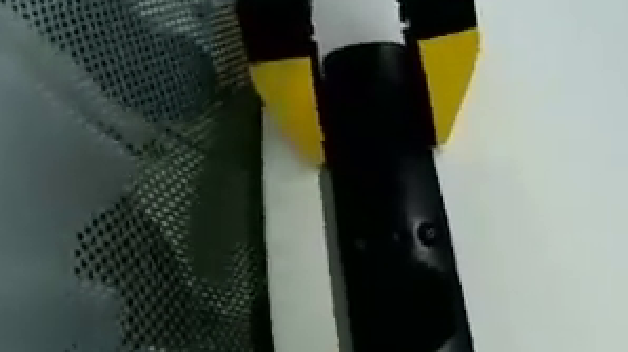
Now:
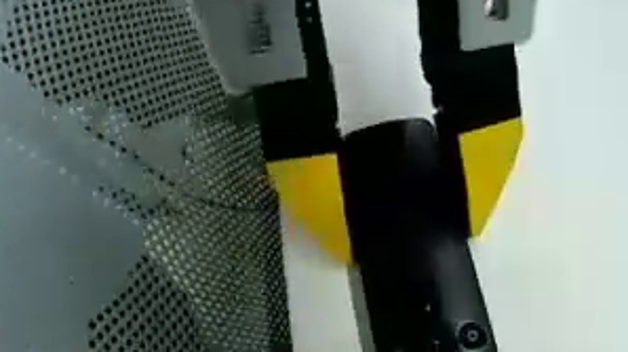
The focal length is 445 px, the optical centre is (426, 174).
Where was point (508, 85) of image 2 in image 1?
[465, 1]
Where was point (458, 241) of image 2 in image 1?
[418, 145]
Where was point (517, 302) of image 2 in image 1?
[475, 210]
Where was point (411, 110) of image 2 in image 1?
[386, 34]
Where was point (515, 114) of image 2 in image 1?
[471, 25]
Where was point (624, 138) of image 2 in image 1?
[592, 68]
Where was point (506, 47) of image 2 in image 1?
out of view
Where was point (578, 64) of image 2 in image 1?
[551, 0]
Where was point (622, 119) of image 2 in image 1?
[592, 51]
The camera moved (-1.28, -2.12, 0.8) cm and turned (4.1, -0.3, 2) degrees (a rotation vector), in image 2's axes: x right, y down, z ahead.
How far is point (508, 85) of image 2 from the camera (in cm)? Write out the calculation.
Match in image 1: (465, 1)
Lens distortion: too large to triangulate
Depth ≈ 12.2 cm
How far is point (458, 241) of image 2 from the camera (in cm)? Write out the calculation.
Match in image 1: (418, 145)
Lens distortion: small
With the camera's turn undone = (418, 145) rotated by (-4.1, 0.3, -2) degrees = (420, 177)
Parallax in y = 177 - 241 = -64 px
Pixels from centre = 177 - 174 = 3 px
Depth = (focal length · move down - pixels from centre · move ahead) / parallax = (445 · (-2.12) - 3 · 0.8) / (-64) = (-943.4 - 2.4) / (-64) = -945.8 / (-64) = 14.8 cm
